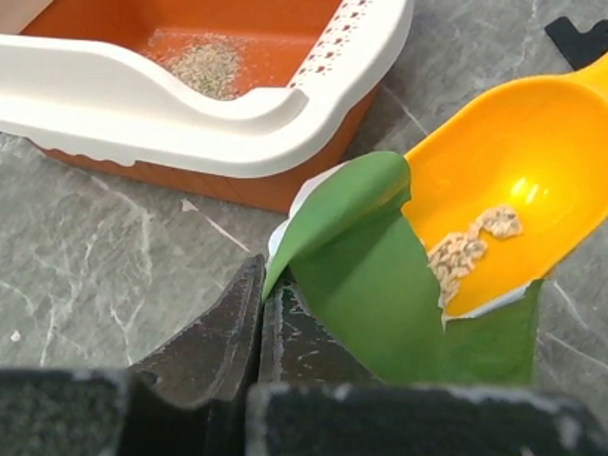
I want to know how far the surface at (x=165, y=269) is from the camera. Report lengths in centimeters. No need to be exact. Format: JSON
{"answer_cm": 48}
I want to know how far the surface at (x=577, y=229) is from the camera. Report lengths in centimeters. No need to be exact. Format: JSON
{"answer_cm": 19}
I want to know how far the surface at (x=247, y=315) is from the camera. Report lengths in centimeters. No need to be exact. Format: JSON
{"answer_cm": 11}
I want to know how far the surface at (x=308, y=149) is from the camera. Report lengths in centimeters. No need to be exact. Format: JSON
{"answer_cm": 37}
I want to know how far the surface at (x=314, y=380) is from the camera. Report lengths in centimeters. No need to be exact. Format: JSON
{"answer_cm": 8}
